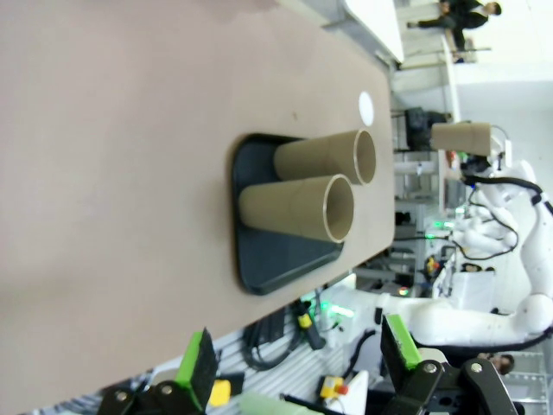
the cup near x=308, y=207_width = 71 mm
